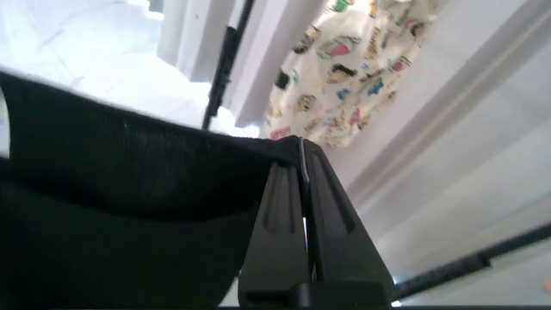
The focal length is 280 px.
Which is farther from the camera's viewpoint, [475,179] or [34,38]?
[34,38]

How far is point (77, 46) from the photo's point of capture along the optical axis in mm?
1373

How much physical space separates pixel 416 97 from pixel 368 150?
0.284m

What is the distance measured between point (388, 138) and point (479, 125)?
294 millimetres

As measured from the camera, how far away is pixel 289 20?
1.107 metres

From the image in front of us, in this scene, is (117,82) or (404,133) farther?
(117,82)

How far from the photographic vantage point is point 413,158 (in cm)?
101.8

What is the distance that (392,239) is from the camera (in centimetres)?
120.4

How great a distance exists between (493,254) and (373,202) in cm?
70.1

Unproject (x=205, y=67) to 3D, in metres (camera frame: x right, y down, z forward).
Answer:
(-0.374, -0.485, 1.524)

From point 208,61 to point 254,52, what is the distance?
0.328 meters

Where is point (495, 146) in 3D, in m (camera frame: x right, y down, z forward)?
(0.682, -0.025, 0.829)

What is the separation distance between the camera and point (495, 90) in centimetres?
77.8

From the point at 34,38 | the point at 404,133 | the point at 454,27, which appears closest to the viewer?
the point at 454,27

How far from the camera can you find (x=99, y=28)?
1507mm

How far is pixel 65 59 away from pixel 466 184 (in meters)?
1.785

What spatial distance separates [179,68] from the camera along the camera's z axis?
5.062 feet

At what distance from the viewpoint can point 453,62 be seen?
81.9cm

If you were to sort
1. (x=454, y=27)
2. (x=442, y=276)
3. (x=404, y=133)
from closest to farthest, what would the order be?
(x=442, y=276) < (x=454, y=27) < (x=404, y=133)

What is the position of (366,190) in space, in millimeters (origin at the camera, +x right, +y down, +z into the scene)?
(412, 157, 1214)

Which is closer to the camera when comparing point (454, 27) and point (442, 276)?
point (442, 276)

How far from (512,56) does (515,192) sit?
0.413 meters

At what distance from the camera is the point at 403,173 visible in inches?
42.04
